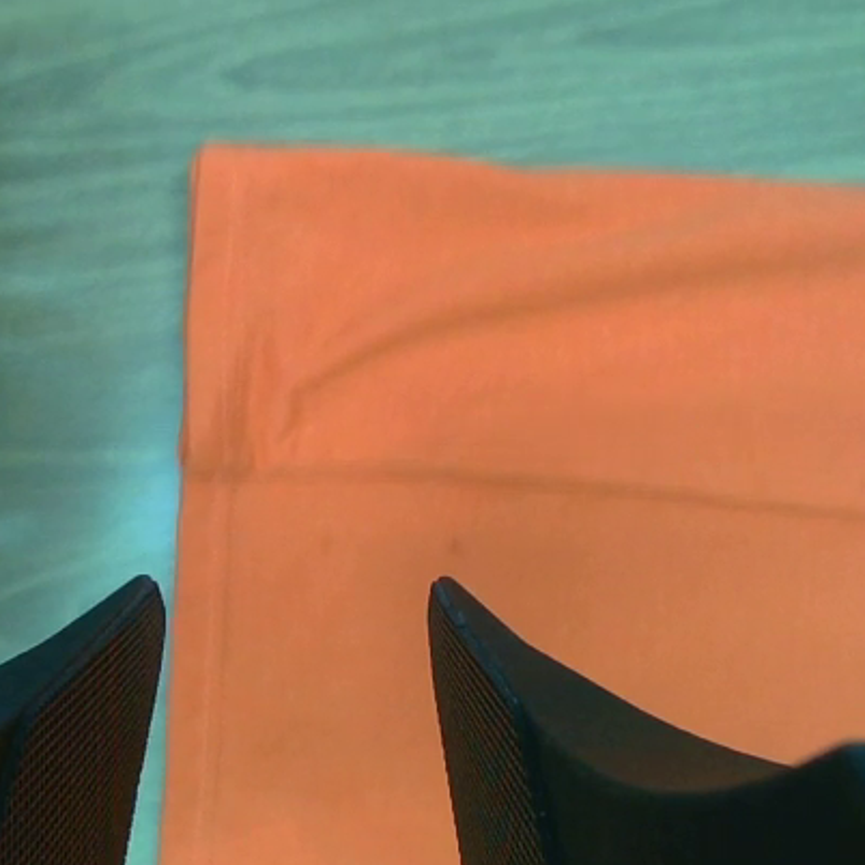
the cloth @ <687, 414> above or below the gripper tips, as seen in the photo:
above
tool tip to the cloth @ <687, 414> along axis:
10.4 cm
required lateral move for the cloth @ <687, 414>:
right
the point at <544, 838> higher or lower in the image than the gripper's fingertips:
lower
